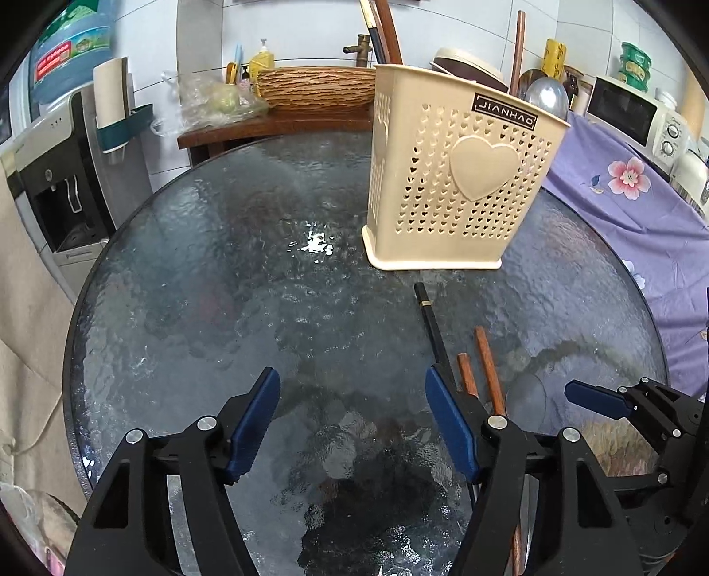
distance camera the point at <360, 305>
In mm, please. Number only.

197

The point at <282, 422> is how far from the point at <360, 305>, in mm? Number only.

98

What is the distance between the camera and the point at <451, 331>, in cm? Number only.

18.8

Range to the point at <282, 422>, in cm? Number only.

13.8

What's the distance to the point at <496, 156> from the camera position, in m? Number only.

0.145

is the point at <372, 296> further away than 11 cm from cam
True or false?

True

